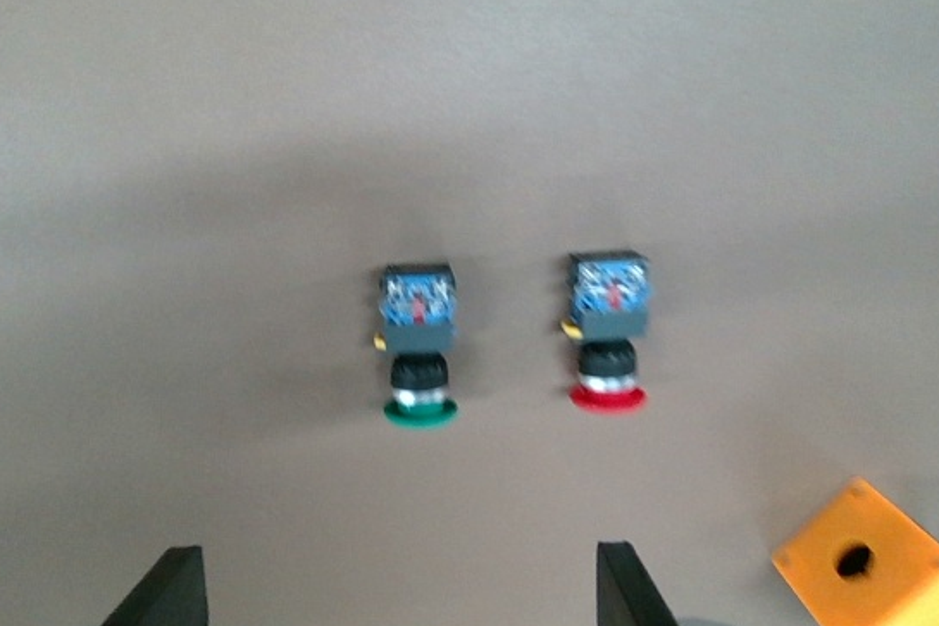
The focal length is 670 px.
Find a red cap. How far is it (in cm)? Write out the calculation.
Pixel: (609, 400)
Edge pixels: (572, 399), (645, 401)
Apparent size = √((645 − 572)² + (401 − 399)²) = 73 px
True size ≈ 3.5 cm
Distance from the camera = focal length × true size / apparent size = 670 × 3.5 / 73 = 32.1 cm
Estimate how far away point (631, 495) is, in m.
0.376
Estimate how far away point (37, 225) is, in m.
0.321
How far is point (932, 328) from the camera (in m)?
0.351
